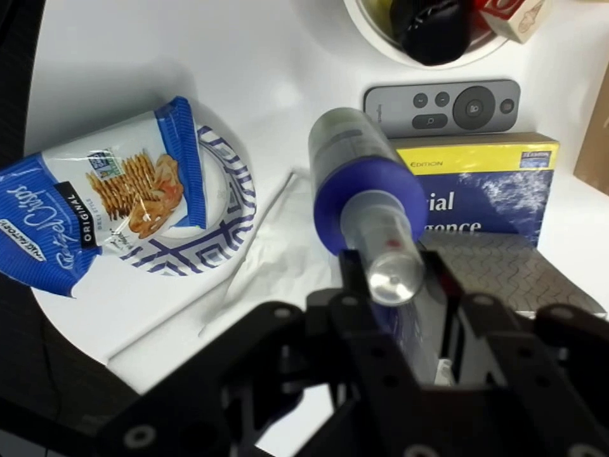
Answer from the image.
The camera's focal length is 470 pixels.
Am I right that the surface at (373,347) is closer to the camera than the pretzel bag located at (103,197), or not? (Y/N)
Y
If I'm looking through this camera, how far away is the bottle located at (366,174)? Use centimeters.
19.8 cm
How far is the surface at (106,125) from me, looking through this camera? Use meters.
0.413 m
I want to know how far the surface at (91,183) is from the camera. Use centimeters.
35.5 cm
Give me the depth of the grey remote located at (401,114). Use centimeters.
41.1 cm
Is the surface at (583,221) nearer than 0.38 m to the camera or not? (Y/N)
N
